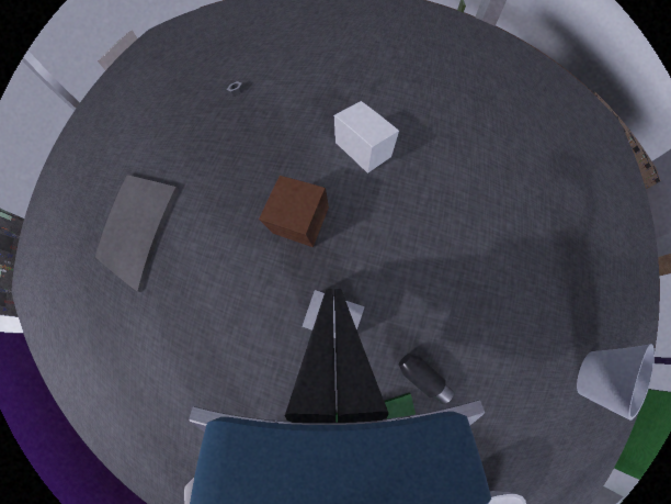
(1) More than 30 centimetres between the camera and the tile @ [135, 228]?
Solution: No.
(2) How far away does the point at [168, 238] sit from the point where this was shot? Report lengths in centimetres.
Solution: 16.7
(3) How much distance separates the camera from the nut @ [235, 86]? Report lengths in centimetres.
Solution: 19.9
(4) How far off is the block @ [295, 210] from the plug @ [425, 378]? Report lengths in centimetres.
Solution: 13.1
